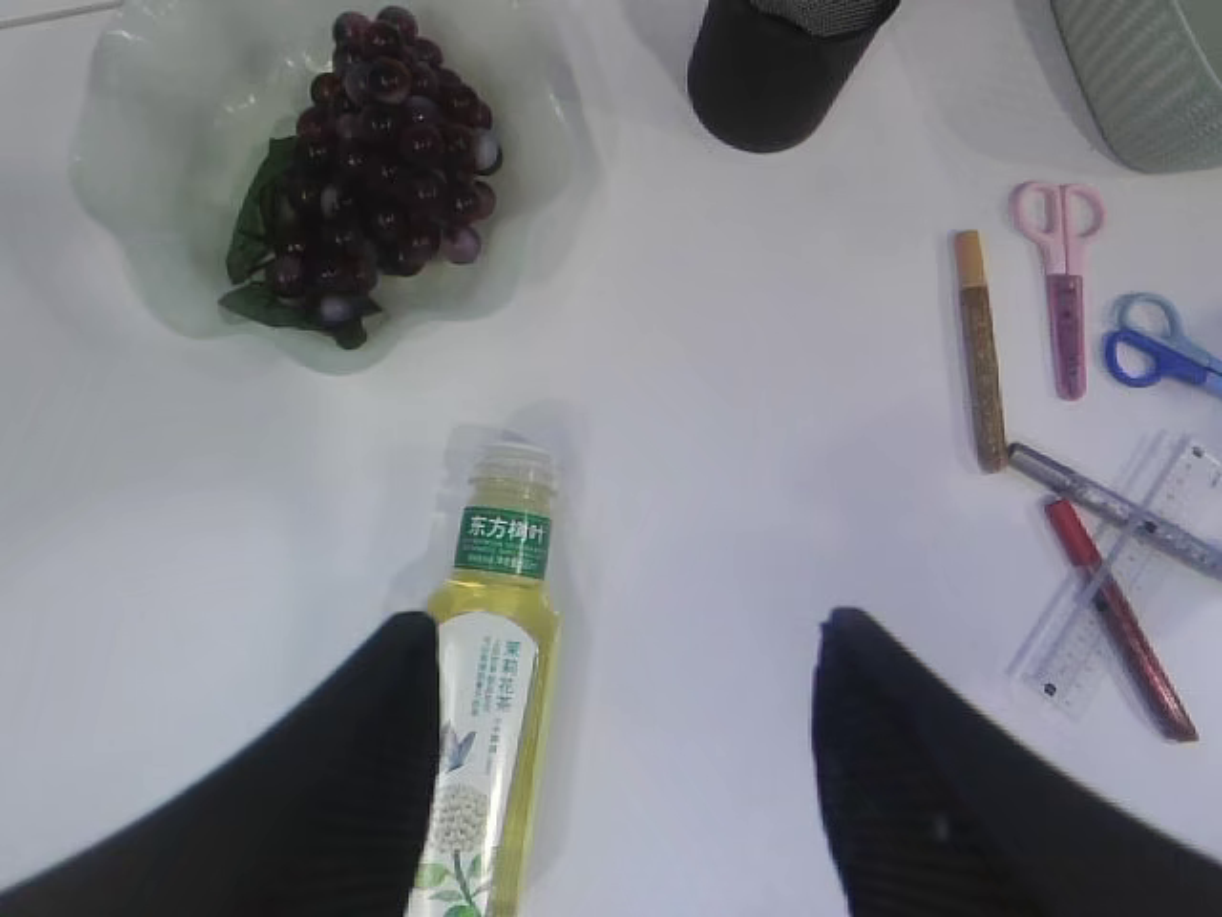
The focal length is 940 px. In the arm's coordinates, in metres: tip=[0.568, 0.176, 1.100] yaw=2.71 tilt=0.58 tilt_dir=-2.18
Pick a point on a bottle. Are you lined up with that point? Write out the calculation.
Bottle: at (491, 688)
Going straight down, the gripper lands at: (542, 634)
Gap right in the picture ≈ -0.020 m
Gap up in the picture ≈ -0.020 m
Picture right, in the arm's axes = (cos(yaw), sin(yaw)) = (cos(2.71), sin(2.71)) = (-0.908, 0.418)
Picture up, in the arm's axes = (-sin(yaw), cos(yaw)) = (-0.418, -0.908)
Move = gap right × picture right + gap up × picture up = -0.020 × (-0.908, 0.418) + (-0.020) × (-0.418, -0.908) = (0.027, 0.010) m
Target = tip + move = (0.568, 0.176) + (0.027, 0.010) = (0.595, 0.186) m
Length of the move = √(0.027² + 0.010²) = 0.029 m
Lined up (within 0.02 m)? 0.029 ≥ 0.02, so no
